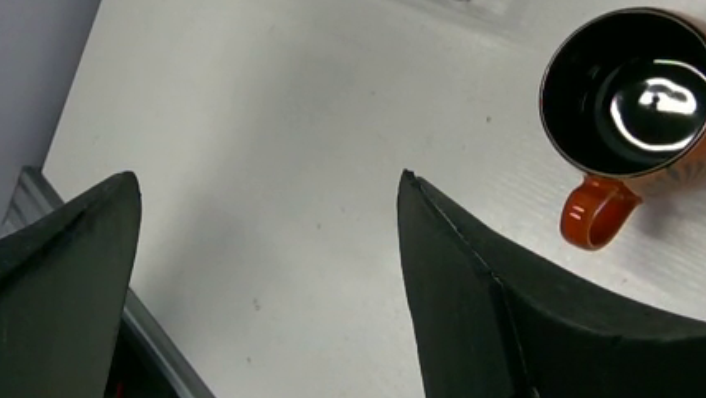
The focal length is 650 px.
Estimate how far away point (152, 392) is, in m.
0.53
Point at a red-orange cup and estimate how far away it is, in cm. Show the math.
Pixel: (647, 91)
Opposite edges: (580, 28), (679, 189)
Span in the image = sqrt((679 - 580)^2 + (189 - 28)^2) = 189 px
True span: about 7.9 cm
Distance = focal length * true span / span in the image = 650 * 7.9 / 189 = 27.2 cm
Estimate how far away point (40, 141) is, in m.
0.79
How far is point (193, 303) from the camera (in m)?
0.53
